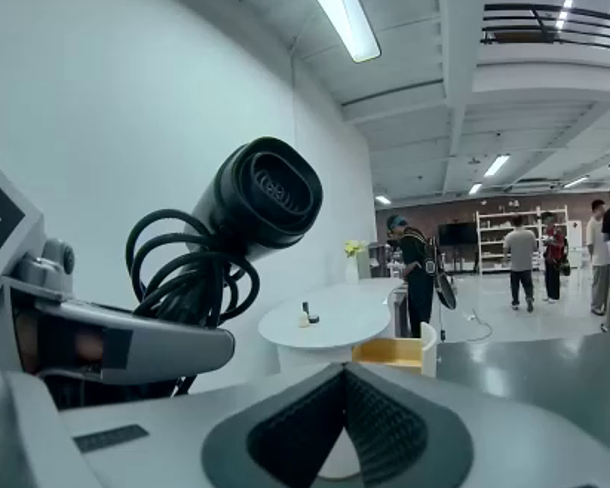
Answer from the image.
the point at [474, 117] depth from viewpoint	224 cm
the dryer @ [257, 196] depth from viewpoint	12 cm
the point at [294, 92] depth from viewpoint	147 cm
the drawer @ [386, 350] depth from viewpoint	87 cm
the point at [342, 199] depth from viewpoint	207 cm
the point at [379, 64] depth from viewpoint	161 cm
